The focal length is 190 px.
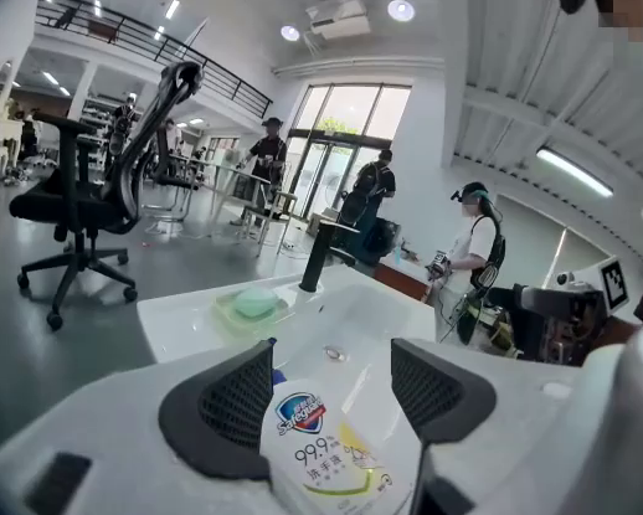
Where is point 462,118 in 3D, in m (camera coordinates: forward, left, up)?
(1.845, -1.973, 1.972)

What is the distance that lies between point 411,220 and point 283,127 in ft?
15.866

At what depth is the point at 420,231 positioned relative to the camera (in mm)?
3488

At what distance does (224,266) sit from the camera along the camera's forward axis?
1.432m

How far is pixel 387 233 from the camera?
3206 mm

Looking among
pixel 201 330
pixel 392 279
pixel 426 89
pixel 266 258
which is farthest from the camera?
pixel 426 89

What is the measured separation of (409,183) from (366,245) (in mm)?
1664

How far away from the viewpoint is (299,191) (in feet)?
17.480

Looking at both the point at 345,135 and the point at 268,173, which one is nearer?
the point at 268,173

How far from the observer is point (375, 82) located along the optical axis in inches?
152.51

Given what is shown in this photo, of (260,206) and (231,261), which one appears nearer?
(231,261)

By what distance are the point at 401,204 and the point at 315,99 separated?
181.63 inches

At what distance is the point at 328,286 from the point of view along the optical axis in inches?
21.57

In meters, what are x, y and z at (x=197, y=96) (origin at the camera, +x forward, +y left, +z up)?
(3.557, 3.407, 4.263)

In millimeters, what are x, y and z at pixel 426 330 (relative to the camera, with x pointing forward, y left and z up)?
(459, -288, -207)

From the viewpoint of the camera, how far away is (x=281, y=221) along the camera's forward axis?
192.3 cm

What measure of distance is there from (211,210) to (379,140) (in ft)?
13.153

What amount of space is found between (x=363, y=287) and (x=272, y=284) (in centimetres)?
34.6

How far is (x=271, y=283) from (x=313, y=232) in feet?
12.044

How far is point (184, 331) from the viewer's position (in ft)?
0.700

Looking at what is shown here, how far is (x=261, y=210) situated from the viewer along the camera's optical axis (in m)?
1.911

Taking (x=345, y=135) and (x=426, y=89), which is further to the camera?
(x=345, y=135)

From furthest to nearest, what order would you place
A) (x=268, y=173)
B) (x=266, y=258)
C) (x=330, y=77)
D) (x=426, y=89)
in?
1. (x=330, y=77)
2. (x=426, y=89)
3. (x=268, y=173)
4. (x=266, y=258)
